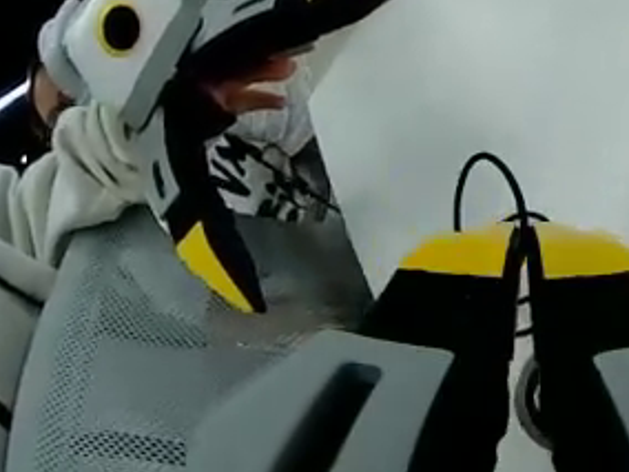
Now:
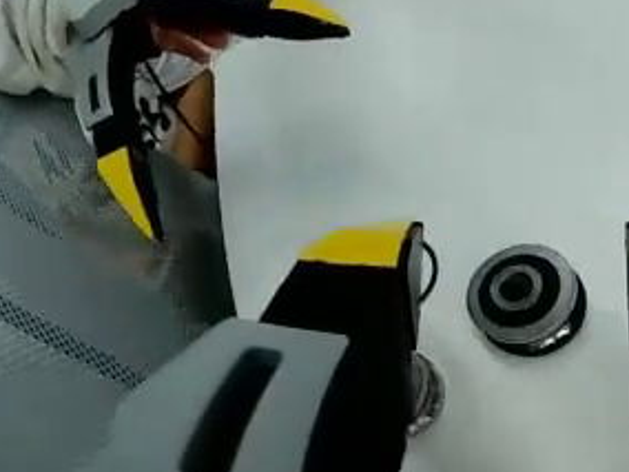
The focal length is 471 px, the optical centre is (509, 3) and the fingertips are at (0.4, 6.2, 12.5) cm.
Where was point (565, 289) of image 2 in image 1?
out of view
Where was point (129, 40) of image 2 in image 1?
[185, 113]
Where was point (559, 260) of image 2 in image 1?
out of view
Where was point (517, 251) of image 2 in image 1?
out of view
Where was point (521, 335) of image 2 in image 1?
out of view
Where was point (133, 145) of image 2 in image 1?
[212, 216]
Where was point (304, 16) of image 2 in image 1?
out of view
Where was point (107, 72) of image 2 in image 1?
[166, 151]
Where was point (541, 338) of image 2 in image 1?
out of view
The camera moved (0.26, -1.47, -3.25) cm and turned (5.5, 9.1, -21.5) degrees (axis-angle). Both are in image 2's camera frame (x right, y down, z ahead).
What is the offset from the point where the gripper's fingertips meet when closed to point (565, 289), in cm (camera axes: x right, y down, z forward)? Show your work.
Match in image 1: out of view, so can't triangulate
Depth by eye: about 14.3 cm
Right of the camera: about 2.0 cm
Down from the camera: about 10.1 cm
Offset = (right, down, depth) - fingertips = (2.0, 10.1, 14.3) - (0.4, 6.2, 12.5) = (1.6, 3.9, 1.8) cm
Is that point where the fingertips would close? no
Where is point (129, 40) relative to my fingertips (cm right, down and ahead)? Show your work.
Match in image 1: (185, 113)
Lens distortion: too large to triangulate
Depth by eye: about 21.5 cm
Right of the camera: about -22.9 cm
Down from the camera: about 2.3 cm
Offset = (right, down, depth) - fingertips = (-22.9, 2.3, 21.5) - (0.4, 6.2, 12.5) = (-23.3, -3.9, 9.0) cm
Is that point where the fingertips would close? no
